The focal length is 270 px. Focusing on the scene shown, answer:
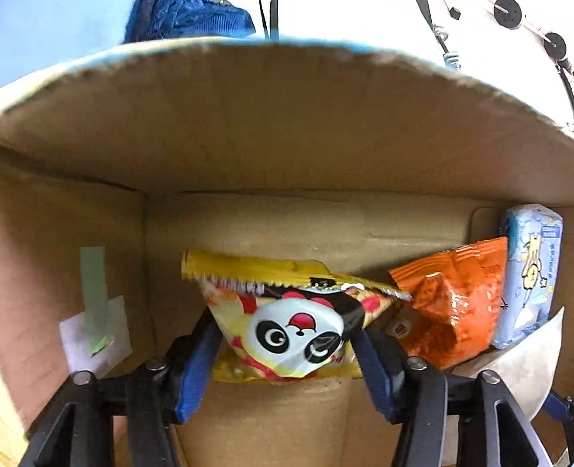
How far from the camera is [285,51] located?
0.110 ft

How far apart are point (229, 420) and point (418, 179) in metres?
0.169

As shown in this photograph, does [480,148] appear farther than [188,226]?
No

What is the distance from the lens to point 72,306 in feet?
0.212

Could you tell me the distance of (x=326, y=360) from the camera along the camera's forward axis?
8.6 centimetres

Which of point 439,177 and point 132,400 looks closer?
point 132,400

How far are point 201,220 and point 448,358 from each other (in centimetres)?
13.6

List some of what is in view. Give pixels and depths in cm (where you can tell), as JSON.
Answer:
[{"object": "blue mat", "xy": [34, 26]}, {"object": "blue cartoon pack", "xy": [531, 271]}, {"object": "yellow panda snack bag", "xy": [295, 328], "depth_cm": 8.4}, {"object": "orange snack bag", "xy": [452, 306], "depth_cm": 9.4}, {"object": "cardboard box", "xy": [238, 140], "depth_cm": 6.4}]

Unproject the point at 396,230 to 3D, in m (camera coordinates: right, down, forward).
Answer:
(0.059, -0.002, 0.135)

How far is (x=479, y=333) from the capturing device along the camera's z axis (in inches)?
3.72

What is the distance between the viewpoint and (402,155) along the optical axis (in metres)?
0.074

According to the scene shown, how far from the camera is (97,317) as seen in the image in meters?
0.079

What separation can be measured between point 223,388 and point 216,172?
0.120m

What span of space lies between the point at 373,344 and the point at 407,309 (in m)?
0.037

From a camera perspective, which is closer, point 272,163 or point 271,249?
point 272,163

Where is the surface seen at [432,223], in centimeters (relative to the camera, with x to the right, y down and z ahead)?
(8.4, -0.6, 13.7)

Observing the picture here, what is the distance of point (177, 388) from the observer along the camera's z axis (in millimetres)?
63

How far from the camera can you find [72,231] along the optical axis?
66mm
